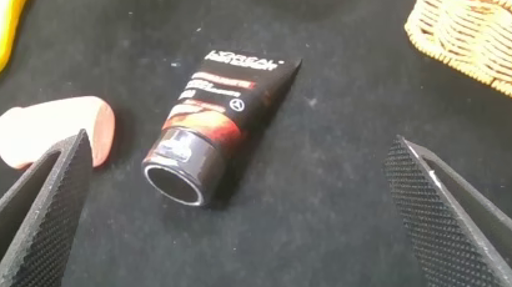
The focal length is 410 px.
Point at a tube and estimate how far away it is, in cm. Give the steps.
Location: (237, 84)
Edges: (182, 92), (245, 137)
Apparent size = √((245 - 182)² + (137 - 92)²) = 77 px
True size ≈ 5.3 cm
Distance = focal length · true size / apparent size = 410 · 5.3 / 77 = 28.2 cm
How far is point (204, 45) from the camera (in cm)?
32.6
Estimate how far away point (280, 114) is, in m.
0.282
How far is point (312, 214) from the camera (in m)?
0.249
